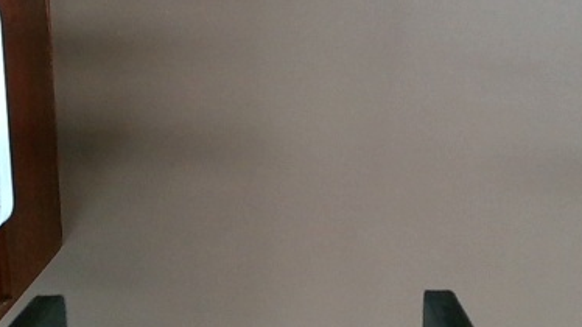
What three-part shift, in the hand's frame, reaches the drawer at (19, 10) (cm)?
20 centimetres to the left, 5 centimetres up, 34 centimetres forward
